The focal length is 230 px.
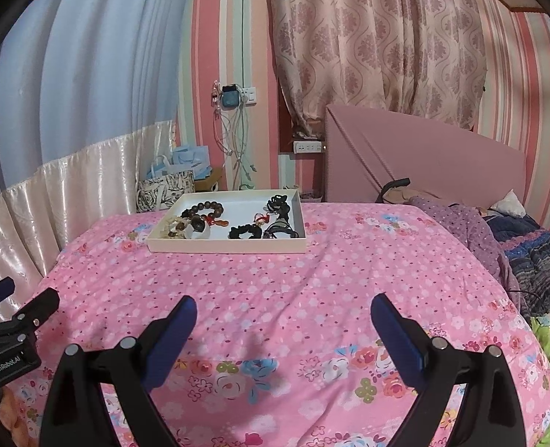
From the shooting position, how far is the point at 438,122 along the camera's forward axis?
0.998 m

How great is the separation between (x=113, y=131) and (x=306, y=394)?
2.694ft

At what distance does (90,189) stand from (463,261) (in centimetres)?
102.2

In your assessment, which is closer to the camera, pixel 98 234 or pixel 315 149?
pixel 98 234

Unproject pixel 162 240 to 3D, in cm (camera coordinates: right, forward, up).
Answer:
(-22.9, 42.1, -3.4)

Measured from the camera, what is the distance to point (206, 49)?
2.893 ft

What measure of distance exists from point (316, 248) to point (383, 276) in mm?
144

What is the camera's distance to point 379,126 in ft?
3.325

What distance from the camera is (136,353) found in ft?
0.201

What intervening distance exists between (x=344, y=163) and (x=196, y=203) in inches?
29.68

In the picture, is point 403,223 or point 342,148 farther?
point 342,148

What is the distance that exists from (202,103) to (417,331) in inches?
49.28

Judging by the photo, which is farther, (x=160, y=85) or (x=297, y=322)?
(x=160, y=85)

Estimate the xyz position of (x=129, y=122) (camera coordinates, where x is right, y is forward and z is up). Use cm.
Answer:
(-48.2, 58.4, 33.5)

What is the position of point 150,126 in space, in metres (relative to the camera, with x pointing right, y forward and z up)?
(-0.570, 0.857, 0.444)

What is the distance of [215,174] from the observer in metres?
1.080

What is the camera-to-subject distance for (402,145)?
1037mm

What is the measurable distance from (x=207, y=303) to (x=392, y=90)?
130.6cm

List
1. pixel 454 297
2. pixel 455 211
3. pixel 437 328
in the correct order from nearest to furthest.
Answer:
pixel 437 328
pixel 454 297
pixel 455 211

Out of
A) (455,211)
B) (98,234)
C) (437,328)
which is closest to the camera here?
(437,328)

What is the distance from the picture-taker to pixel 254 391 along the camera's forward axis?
19.9cm

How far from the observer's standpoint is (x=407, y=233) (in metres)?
0.462

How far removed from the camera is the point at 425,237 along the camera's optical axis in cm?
44.6
